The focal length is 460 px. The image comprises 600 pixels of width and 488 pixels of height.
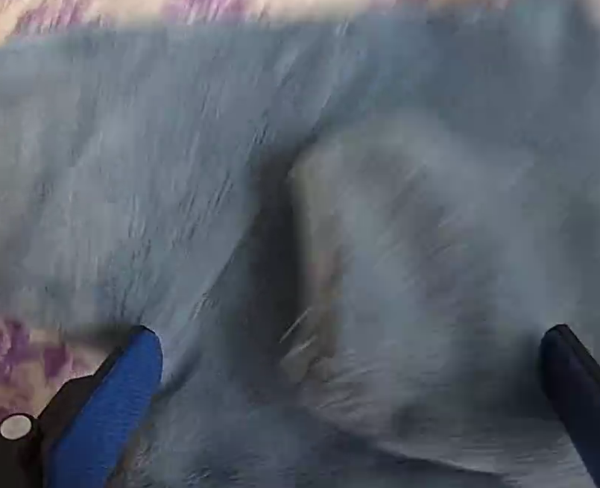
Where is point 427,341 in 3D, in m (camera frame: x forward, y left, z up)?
(0.110, -0.032, -0.025)

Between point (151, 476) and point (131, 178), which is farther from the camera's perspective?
point (131, 178)

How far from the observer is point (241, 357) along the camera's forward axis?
0.381 ft

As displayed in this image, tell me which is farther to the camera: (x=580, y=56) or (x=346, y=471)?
(x=580, y=56)

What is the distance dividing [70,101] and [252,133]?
69 mm

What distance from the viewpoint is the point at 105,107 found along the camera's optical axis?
0.144m

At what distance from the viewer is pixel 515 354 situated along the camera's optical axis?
0.356 feet

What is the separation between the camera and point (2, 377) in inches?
4.46

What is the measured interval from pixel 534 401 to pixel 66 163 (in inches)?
6.07

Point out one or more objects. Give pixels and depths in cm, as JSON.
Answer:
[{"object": "fluffy blue garment", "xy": [177, 160], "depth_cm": 13.8}]

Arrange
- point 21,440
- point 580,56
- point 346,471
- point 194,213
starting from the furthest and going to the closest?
point 580,56
point 194,213
point 346,471
point 21,440

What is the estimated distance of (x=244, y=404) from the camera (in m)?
0.112

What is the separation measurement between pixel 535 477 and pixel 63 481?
10.8 centimetres

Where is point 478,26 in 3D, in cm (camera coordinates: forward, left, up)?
(16.7, -7.5, 9.2)

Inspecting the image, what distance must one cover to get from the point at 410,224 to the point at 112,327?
3.37 inches

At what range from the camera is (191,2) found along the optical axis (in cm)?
20.1

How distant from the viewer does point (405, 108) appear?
6.15 inches

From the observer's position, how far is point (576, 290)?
0.122 m
